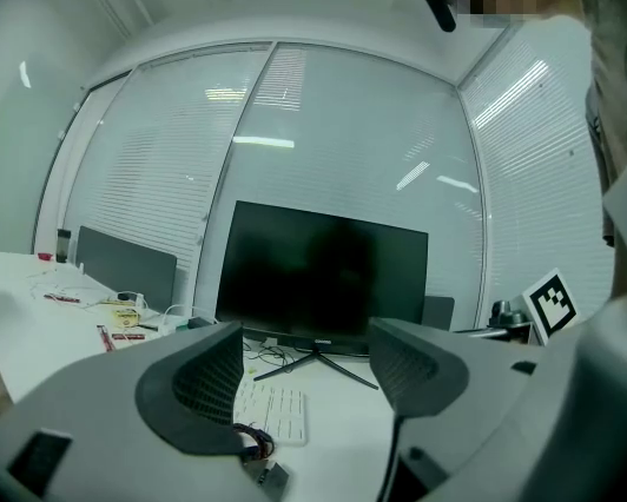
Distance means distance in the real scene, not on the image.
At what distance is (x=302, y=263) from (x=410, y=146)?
75.7 centimetres

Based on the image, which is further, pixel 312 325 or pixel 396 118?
pixel 396 118

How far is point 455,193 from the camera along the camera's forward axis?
70.6 centimetres

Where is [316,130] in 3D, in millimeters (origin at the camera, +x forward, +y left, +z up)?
(681, -14, 530)

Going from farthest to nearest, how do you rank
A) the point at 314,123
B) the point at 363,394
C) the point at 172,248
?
the point at 314,123 > the point at 172,248 > the point at 363,394

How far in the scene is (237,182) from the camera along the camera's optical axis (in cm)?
64.9

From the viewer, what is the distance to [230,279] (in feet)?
1.50

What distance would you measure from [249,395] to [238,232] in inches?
15.56

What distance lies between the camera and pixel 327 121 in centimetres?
68.7

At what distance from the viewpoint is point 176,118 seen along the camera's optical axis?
0.64 m

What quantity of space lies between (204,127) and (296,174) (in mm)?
527

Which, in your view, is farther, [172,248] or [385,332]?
[172,248]

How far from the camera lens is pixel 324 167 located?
2.206 ft

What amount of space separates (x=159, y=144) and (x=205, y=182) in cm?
41.2

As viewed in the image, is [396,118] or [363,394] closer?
[363,394]

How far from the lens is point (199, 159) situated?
637 millimetres

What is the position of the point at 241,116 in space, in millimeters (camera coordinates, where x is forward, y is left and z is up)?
(652, 334, 617)

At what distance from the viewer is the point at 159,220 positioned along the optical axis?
61.5 cm

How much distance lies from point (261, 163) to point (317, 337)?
66.7 centimetres

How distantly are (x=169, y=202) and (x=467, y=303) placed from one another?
1423 mm

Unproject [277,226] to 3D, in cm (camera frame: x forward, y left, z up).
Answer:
(48.4, 10.0, 6.7)

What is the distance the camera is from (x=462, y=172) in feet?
2.35

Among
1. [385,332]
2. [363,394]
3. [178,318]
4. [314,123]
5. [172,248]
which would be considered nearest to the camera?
[385,332]
